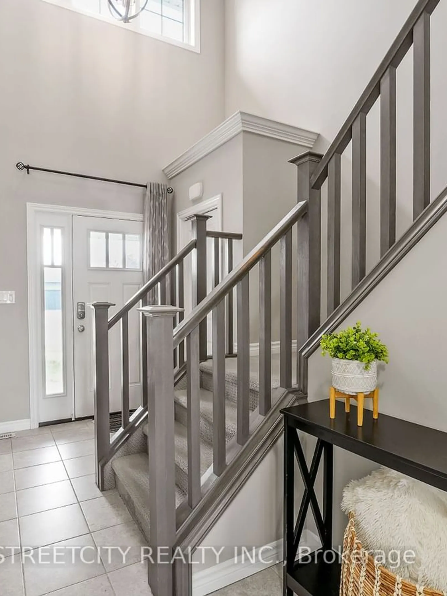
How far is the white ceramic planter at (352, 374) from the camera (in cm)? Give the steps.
Edge pixels: (331, 376), (377, 376)
True size ≈ 17.3 cm
Size in the image = 377 − 331 = 46 px
Focal length ≈ 390 px
Distance from the camera = focal length × true size ÷ size in the image = 390 × 17.3 ÷ 46 = 146.7 cm
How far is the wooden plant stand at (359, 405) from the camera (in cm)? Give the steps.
Edge pixels: (329, 406), (378, 406)
True size ≈ 19.3 cm
Size in the image = 378 − 329 = 49 px
Distance from the camera = focal length × true size ÷ size in the image = 390 × 19.3 ÷ 49 = 153.6 cm
